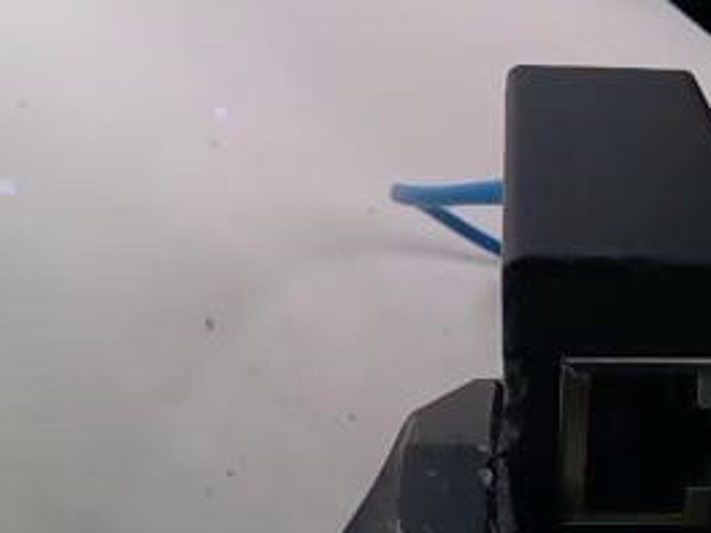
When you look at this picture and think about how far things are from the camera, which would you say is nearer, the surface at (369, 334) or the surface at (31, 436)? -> the surface at (31, 436)
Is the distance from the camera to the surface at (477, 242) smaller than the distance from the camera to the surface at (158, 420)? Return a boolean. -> false
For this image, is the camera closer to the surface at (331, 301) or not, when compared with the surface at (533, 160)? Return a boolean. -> false
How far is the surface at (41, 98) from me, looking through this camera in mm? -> ~317 millimeters
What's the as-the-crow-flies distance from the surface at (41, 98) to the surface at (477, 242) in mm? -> ~143 millimeters
